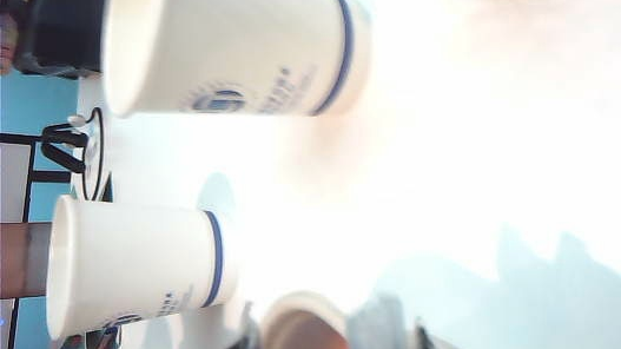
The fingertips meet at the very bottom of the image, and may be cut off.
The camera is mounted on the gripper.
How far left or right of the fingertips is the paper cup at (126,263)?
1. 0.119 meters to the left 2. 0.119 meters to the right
1.
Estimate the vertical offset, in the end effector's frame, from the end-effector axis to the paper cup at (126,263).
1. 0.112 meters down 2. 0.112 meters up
1.
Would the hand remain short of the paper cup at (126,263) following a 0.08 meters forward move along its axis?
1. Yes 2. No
1.
